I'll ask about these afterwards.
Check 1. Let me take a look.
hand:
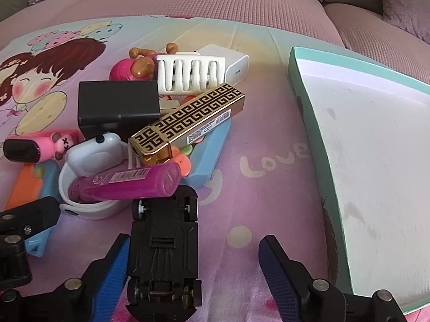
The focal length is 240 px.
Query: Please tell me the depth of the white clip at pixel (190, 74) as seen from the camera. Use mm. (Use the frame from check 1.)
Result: It's roughly 162 mm from the lens.
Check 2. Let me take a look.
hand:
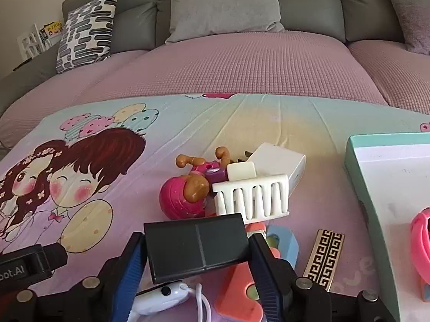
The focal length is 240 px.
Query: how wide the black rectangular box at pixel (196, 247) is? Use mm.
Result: 26 mm or so.
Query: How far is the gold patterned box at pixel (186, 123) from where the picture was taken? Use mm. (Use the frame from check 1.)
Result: That's 137 mm.
